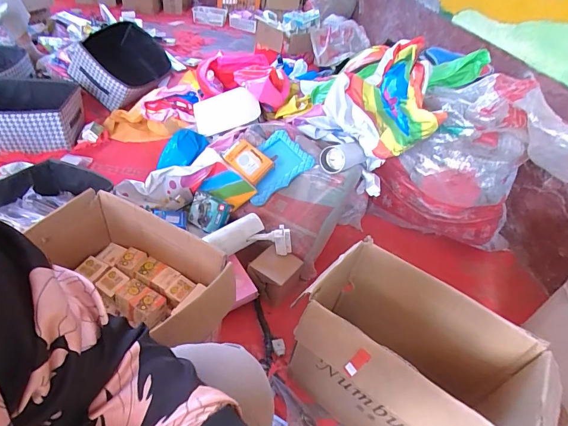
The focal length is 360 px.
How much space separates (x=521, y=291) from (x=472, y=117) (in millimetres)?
589

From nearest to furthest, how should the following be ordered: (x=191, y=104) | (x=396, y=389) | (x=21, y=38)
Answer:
1. (x=396, y=389)
2. (x=191, y=104)
3. (x=21, y=38)

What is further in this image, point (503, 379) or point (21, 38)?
point (21, 38)

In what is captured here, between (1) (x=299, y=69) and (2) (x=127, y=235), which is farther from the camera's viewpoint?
(1) (x=299, y=69)

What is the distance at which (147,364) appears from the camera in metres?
0.29

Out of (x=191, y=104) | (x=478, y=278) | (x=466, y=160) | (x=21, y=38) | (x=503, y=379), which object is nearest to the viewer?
(x=503, y=379)

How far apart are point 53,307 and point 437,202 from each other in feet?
3.56

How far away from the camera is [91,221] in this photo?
29.60 inches

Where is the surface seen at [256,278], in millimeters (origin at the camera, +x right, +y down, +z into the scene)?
(-76, 177, 957)

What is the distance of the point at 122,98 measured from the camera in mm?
1655

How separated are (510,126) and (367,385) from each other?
0.76m

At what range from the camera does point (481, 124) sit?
967mm

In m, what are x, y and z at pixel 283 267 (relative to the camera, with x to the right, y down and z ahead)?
(-0.004, 0.147, 0.967)

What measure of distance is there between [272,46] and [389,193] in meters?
1.54

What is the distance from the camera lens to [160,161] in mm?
1123

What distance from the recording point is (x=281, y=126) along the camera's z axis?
1.19 meters

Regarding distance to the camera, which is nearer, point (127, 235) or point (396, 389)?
point (396, 389)

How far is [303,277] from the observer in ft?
3.46

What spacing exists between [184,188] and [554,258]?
3.823ft

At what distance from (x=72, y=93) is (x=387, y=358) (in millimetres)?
1657

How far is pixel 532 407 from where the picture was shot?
0.57m

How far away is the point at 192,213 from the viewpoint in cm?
107.1

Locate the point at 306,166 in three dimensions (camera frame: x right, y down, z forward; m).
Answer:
(0.063, -0.137, 1.059)
